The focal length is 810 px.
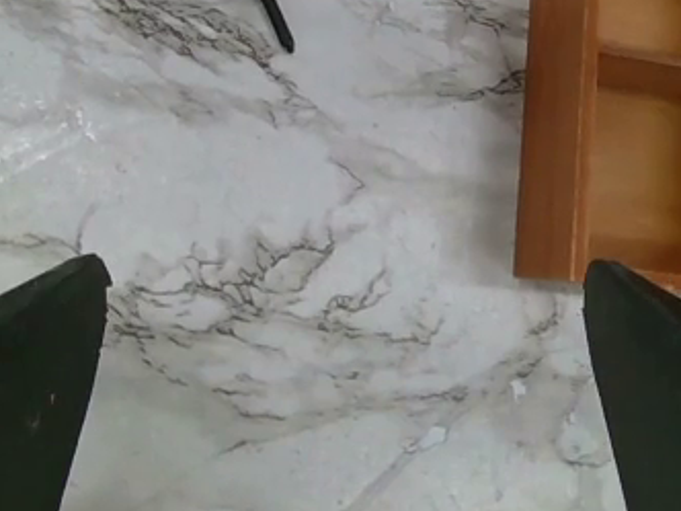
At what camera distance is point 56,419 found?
132 millimetres

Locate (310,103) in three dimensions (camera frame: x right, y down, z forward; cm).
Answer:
(-1.2, -6.1, 32.0)

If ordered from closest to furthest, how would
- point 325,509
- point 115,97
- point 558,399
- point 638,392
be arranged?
point 638,392 → point 115,97 → point 325,509 → point 558,399

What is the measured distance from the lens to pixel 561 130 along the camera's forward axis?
0.309m

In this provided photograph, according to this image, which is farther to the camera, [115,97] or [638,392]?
[115,97]

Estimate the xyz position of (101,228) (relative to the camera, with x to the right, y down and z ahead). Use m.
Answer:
(-0.088, -0.010, 0.302)

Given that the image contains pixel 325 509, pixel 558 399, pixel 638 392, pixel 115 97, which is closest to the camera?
pixel 638 392

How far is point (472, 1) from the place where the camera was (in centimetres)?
33.6

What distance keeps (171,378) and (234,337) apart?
0.027 metres

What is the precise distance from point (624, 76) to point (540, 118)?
0.040 meters

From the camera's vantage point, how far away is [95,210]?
301 mm

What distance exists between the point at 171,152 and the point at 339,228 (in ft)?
0.235

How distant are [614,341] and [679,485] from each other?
0.102 feet

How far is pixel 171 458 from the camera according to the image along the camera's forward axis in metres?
0.309

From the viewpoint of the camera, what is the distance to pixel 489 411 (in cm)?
33.8

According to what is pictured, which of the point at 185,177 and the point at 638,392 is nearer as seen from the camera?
the point at 638,392

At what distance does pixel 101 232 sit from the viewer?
0.302 metres

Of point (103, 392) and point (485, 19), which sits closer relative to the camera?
point (103, 392)

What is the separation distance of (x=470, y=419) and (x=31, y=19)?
0.232m

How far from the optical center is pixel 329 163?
0.321m

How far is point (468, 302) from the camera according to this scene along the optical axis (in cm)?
33.6

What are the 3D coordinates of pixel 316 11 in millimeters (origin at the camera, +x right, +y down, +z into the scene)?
(-10, -99, 320)

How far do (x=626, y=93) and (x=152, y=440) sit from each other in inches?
9.62
